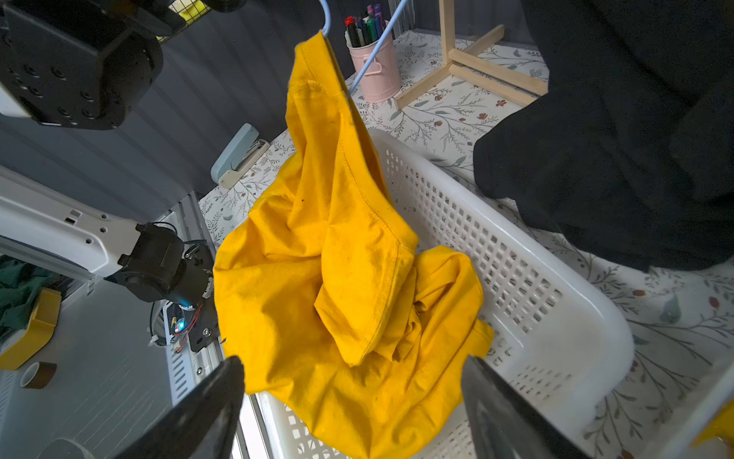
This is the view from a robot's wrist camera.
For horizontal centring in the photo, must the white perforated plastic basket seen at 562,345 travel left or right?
Left.
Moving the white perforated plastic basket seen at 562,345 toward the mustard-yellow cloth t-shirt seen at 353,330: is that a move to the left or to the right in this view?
Left.
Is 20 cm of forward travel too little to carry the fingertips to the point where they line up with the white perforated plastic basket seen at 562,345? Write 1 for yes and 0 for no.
0
